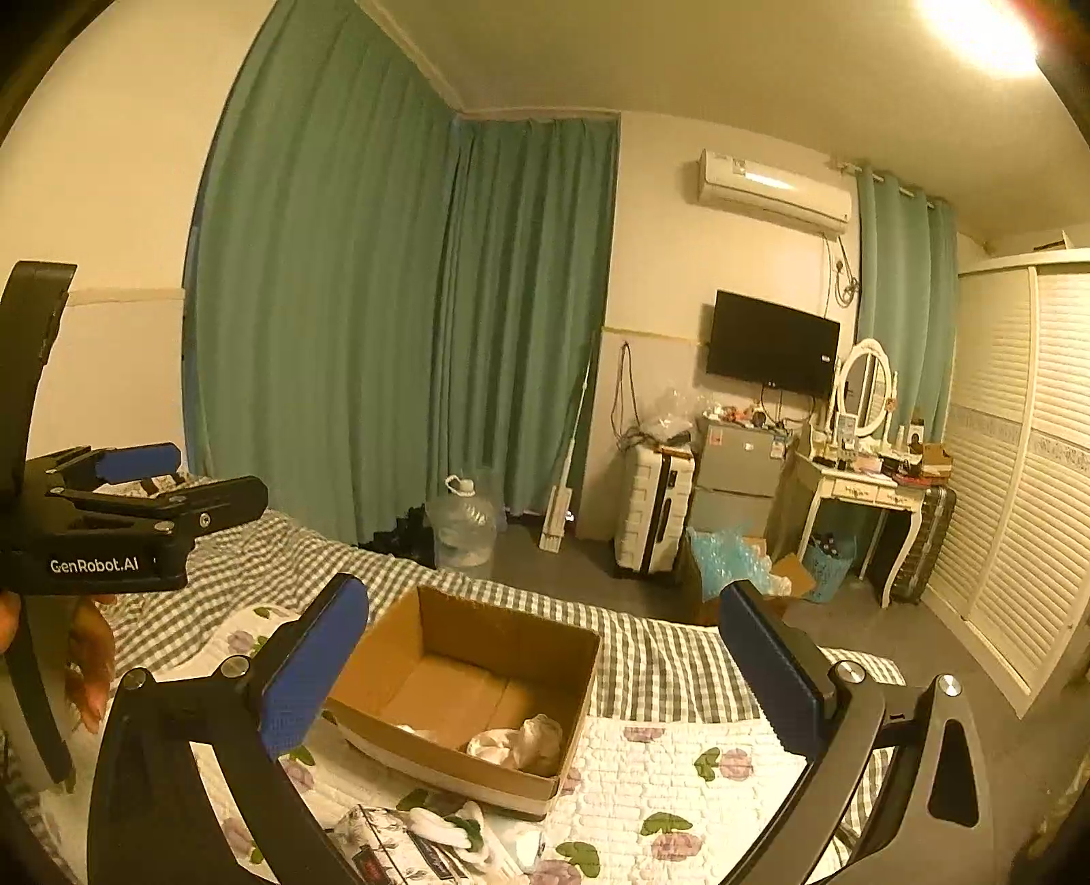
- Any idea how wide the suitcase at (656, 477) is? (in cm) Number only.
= 28.4
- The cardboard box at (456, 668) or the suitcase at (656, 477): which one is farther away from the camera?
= suitcase
